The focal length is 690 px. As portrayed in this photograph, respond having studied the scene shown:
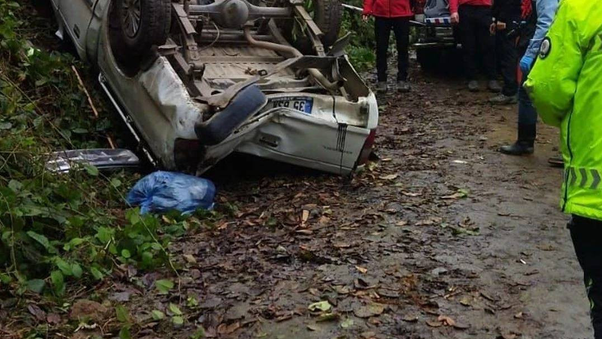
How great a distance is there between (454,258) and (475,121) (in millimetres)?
3851

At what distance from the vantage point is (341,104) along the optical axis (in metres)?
5.25

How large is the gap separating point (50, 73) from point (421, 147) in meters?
3.44

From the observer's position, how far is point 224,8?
18.6 ft

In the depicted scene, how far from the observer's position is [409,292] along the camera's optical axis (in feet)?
11.9

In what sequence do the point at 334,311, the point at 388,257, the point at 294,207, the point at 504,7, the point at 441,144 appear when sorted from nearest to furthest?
the point at 334,311, the point at 388,257, the point at 294,207, the point at 441,144, the point at 504,7

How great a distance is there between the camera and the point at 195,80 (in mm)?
5075

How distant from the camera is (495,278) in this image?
12.5 ft

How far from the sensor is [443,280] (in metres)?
3.78

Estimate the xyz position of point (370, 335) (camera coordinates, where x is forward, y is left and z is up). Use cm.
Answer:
(324, -32, -77)

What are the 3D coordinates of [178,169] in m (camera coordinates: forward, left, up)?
(4.93, 0.87, 0.00)

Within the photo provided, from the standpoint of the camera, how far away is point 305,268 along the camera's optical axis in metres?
3.97

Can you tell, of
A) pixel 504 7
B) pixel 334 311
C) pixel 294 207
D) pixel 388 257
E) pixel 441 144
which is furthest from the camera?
pixel 504 7

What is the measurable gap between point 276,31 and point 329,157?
5.25ft

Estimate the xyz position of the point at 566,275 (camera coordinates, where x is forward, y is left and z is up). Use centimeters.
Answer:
(386, -147, -59)

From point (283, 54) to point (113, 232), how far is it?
2525mm

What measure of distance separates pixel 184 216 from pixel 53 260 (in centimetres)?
114

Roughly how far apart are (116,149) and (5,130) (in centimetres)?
86

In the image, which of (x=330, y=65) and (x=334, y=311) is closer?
(x=334, y=311)

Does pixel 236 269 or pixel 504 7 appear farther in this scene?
pixel 504 7

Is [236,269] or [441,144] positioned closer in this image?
[236,269]

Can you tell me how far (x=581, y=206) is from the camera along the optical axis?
2.24 m

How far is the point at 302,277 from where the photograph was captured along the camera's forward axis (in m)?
3.85
